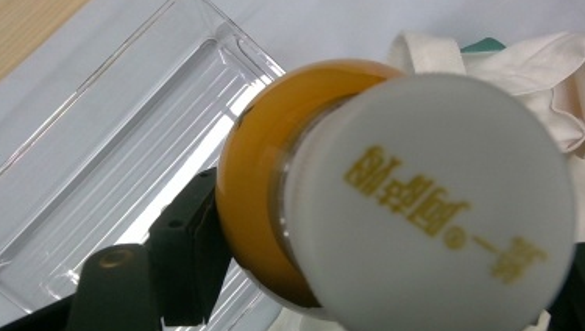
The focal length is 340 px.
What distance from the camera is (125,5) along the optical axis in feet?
0.875

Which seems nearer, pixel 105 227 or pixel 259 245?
pixel 259 245

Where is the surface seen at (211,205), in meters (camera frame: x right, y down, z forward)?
(-0.020, 0.010, 0.085)

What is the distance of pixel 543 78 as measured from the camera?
20.8 cm

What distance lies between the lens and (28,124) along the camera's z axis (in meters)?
0.264

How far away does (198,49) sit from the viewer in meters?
0.272

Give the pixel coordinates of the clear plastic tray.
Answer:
[108,166]

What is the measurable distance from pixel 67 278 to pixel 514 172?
316 millimetres

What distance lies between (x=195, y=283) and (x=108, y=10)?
0.270 meters

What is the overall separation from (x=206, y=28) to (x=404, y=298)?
0.271 m

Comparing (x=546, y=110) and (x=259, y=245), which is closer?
(x=259, y=245)

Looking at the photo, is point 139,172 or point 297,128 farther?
point 139,172

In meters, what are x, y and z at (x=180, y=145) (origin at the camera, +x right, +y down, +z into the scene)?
(-0.089, -0.016, 0.273)

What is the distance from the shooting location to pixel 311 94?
3.05 inches

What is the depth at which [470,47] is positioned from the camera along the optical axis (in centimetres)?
25.4

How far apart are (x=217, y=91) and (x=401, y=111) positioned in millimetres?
243

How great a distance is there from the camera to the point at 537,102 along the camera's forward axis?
23.6 cm

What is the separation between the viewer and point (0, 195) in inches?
10.38
